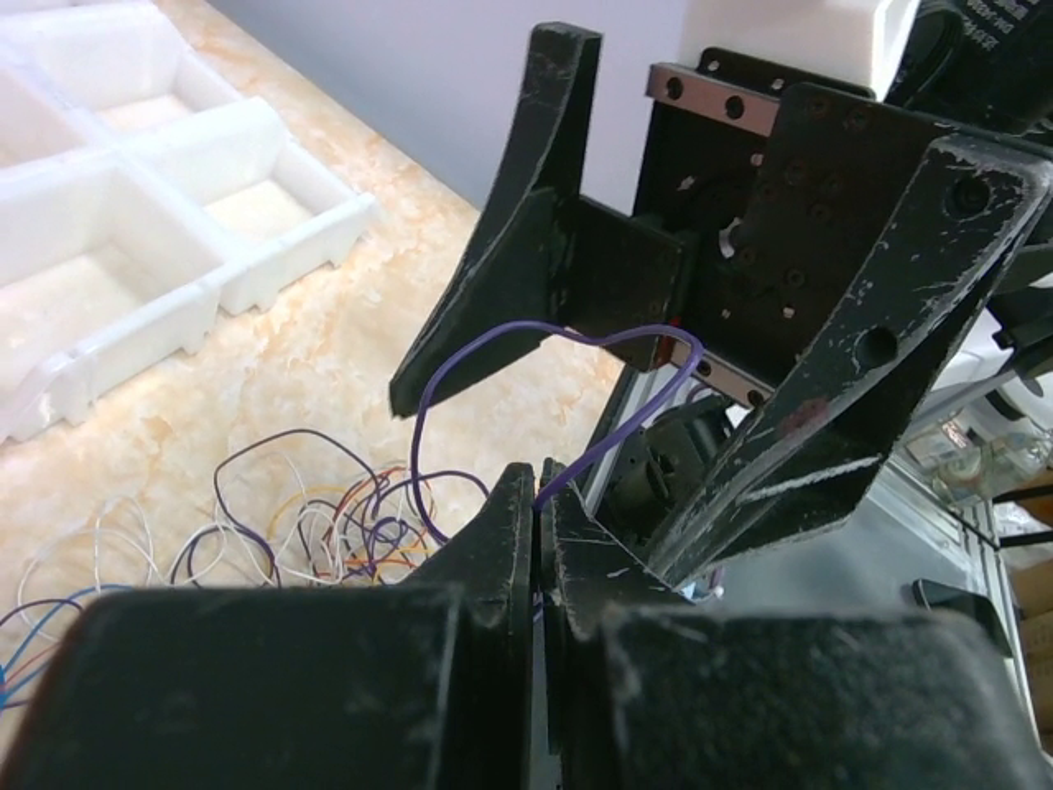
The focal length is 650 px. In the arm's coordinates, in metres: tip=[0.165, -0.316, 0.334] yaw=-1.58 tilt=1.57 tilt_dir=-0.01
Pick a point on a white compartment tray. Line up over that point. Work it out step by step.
White compartment tray: pixel (162, 201)
Spot straight below the gripper: (282, 741)
Error right in the picture ≈ -0.174 m
Error up in the picture ≈ 0.296 m
Picture right, in the arm's axes = (cos(yaw), sin(yaw)) = (cos(-1.58), sin(-1.58)) = (-0.009, -1.000)
Picture up, in the arm's axes = (-sin(yaw), cos(yaw)) = (1.000, -0.009)
Move = error right * picture right + error up * picture up = -0.174 * (-0.009, -1.000) + 0.296 * (1.000, -0.009) = (0.298, 0.171) m
Goal = tip + move = (0.165, -0.316) + (0.298, 0.171) = (0.463, -0.145) m
Distance to move = sqrt(0.298^2 + 0.171^2) = 0.344 m
Lined up before the move (within 0.02 m)? 0.344 >= 0.02, so no
